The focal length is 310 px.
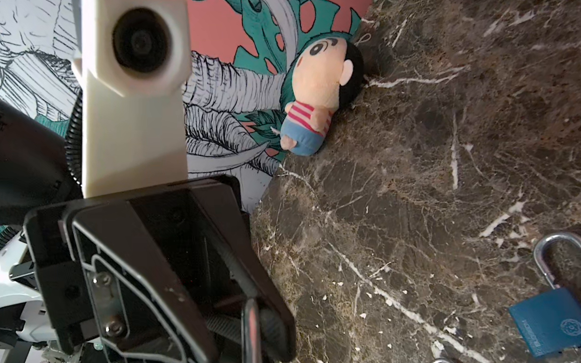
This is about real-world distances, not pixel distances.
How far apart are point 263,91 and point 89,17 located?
577 millimetres

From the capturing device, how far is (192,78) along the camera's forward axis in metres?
0.608

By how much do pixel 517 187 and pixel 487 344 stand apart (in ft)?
0.410

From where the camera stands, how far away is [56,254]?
11.6cm

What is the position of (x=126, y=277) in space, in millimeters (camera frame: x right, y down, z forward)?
(-55, 30, 95)

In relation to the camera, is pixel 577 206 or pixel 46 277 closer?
pixel 46 277

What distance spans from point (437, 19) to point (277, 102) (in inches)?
12.25

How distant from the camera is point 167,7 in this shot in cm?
11.1

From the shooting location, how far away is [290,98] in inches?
27.21

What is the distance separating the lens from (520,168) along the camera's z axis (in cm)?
30.0

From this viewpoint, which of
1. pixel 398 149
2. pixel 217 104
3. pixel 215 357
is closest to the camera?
pixel 215 357

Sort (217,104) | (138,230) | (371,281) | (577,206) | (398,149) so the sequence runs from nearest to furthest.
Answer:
(138,230), (577,206), (371,281), (398,149), (217,104)

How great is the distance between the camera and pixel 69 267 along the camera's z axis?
115mm

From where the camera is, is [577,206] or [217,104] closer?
[577,206]

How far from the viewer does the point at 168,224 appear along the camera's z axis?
135 millimetres

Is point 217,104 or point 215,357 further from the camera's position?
point 217,104

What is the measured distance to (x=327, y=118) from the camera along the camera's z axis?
53.4cm

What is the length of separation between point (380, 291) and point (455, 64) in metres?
0.257

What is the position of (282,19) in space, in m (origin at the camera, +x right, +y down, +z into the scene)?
(-0.022, -0.276, 0.630)

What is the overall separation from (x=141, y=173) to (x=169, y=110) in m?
0.030

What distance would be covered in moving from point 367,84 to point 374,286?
0.984 feet

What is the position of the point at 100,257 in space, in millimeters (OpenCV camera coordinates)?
(-67, 25, 100)

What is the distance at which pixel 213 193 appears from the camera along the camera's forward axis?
137 millimetres
